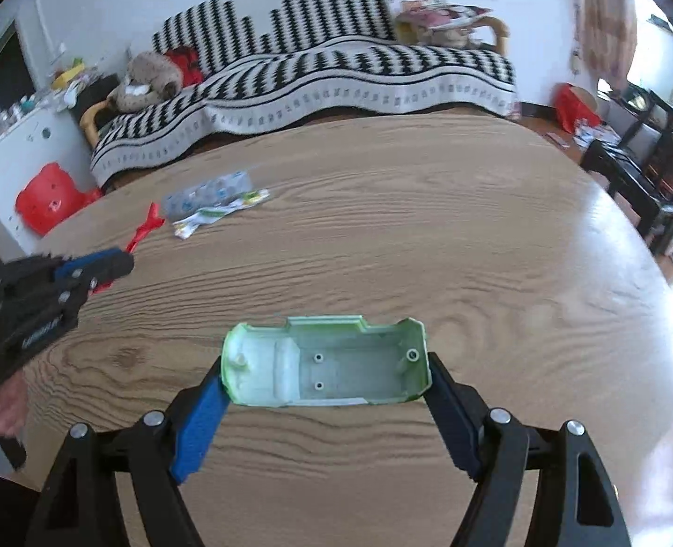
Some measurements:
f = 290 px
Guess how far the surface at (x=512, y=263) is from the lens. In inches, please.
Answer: About 8.2in
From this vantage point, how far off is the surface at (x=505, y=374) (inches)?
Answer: About 6.1in
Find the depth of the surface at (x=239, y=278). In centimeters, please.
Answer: About 23.7cm
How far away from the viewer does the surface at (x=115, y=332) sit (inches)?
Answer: About 8.6in
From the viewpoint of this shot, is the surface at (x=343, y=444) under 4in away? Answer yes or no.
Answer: No
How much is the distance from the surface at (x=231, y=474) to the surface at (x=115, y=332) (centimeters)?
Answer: About 18.8cm
